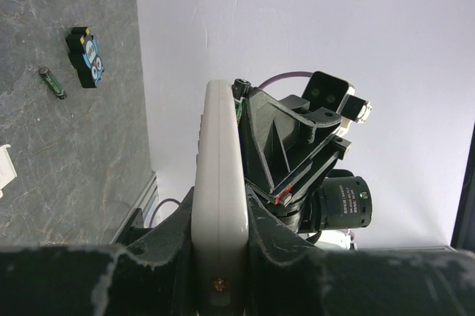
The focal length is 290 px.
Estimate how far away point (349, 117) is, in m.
0.294
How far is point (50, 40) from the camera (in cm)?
32.6
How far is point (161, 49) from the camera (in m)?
0.751
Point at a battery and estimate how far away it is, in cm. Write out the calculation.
Location: (47, 76)
Endpoints: (41, 68), (64, 98)
Span in the image = √((64 − 41)² + (98 − 68)²) = 38 px
Actual span ≈ 4.1 cm
Distance from the camera = focal length × actual span / span in the image = 290 × 4.1 / 38 = 31.3 cm
